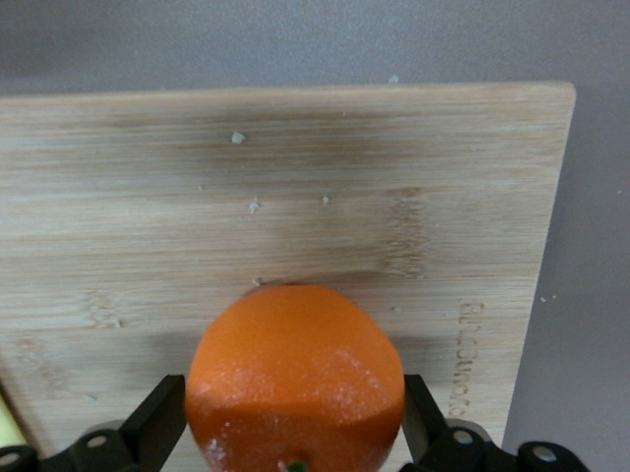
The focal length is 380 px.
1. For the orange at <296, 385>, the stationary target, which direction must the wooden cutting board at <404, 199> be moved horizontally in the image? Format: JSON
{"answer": "left"}
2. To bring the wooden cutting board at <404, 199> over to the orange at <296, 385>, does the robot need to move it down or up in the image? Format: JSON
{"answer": "down"}
